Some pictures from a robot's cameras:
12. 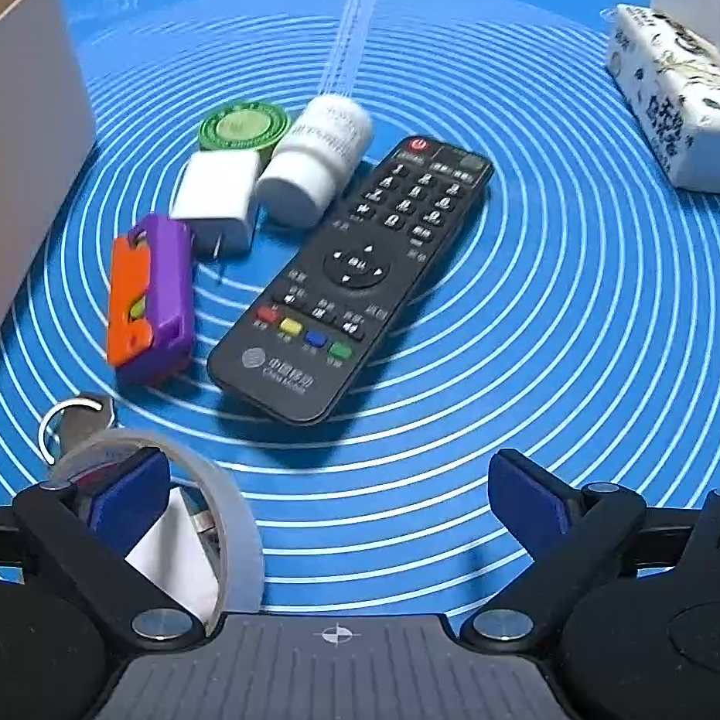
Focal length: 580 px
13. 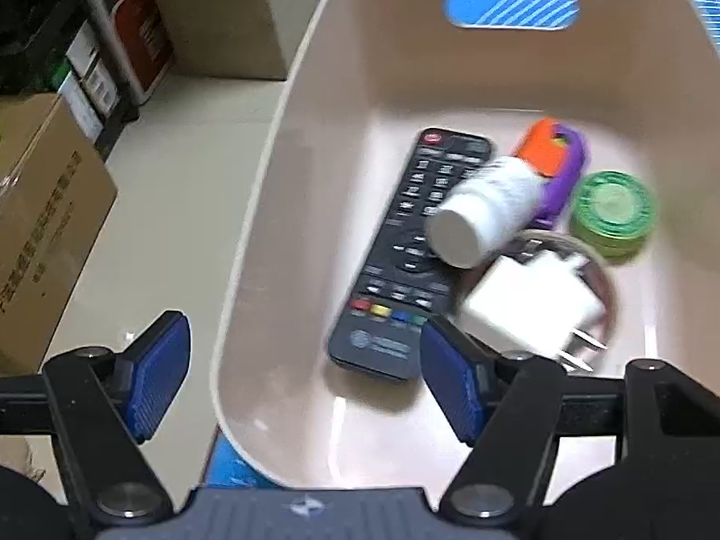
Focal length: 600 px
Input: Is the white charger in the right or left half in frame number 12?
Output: left
